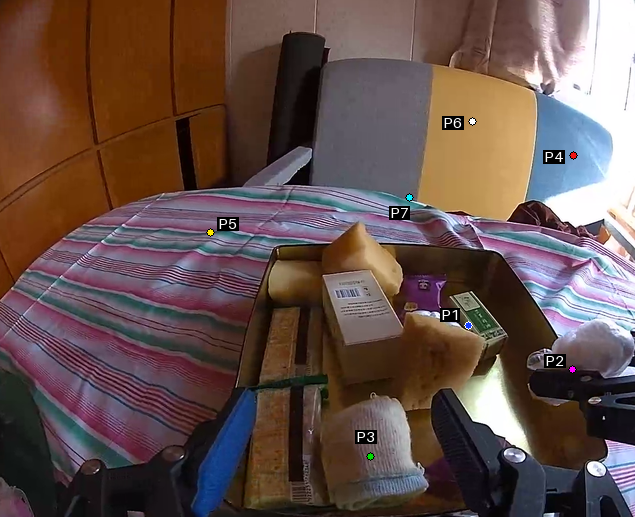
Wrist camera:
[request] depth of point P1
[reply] I'd say 10.5 inches.
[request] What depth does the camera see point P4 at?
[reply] About 30.0 inches from the camera.
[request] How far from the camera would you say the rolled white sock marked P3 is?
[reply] I'd estimate 5.9 inches.
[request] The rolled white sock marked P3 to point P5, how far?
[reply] 17.1 inches or so.
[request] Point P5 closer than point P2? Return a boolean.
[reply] False
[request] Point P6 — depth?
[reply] I'd estimate 33.4 inches.
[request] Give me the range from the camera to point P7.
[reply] 39.2 inches, roughly.
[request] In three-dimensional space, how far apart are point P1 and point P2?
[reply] Approximately 5.5 inches.
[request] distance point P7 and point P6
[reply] About 13.7 inches apart.
